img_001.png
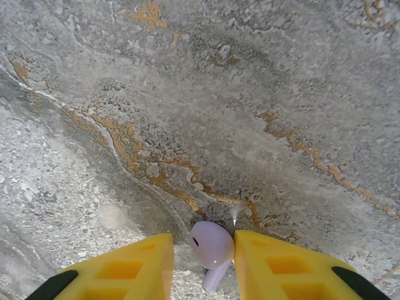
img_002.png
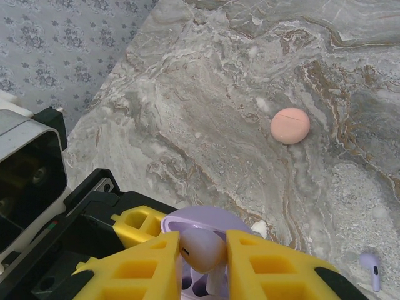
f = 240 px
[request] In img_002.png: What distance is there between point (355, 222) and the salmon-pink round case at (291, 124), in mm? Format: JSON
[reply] {"answer_mm": 132}
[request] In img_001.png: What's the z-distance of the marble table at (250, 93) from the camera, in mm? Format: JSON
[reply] {"answer_mm": 74}
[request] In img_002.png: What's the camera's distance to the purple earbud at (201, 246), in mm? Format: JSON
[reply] {"answer_mm": 83}
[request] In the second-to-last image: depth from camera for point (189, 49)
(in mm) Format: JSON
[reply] {"answer_mm": 72}
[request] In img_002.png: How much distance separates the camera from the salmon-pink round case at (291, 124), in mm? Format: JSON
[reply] {"answer_mm": 312}
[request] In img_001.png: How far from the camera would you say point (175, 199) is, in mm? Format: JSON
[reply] {"answer_mm": 91}
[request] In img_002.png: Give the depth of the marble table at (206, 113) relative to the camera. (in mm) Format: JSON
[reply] {"answer_mm": 416}
